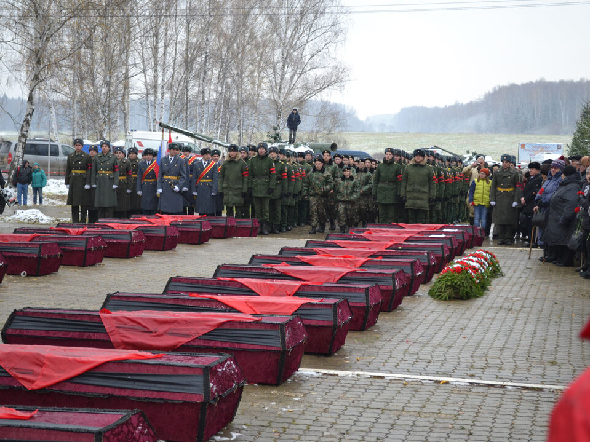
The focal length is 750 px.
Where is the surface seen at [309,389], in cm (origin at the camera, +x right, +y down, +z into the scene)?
(11, 137, 608)

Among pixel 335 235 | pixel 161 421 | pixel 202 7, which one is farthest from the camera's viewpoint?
pixel 202 7

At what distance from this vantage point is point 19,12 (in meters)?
30.0

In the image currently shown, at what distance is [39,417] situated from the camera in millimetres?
4055

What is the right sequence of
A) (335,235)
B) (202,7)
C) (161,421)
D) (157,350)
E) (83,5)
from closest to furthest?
(161,421) < (157,350) < (335,235) < (83,5) < (202,7)

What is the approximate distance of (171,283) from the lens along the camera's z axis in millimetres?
8501

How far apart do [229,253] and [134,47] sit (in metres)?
33.9

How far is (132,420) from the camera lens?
4064mm

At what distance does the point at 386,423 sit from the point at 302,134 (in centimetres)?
6676

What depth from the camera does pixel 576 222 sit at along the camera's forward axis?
14122 mm

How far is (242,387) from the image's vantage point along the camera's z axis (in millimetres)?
5163

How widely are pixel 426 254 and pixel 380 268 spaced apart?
6.12 feet

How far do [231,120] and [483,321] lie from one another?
189 feet

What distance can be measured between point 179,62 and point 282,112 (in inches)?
297

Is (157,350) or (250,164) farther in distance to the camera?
(250,164)

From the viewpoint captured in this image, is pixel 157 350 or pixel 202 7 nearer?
pixel 157 350

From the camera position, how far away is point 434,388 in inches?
246

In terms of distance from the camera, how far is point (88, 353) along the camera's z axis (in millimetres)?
5086

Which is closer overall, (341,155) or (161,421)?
(161,421)

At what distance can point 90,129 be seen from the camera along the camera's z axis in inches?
2736

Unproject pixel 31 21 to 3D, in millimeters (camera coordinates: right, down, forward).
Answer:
(-10584, -8013, 29967)

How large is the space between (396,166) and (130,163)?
7.63 m

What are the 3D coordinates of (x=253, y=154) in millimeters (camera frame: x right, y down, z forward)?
(-1220, -1937, 21842)
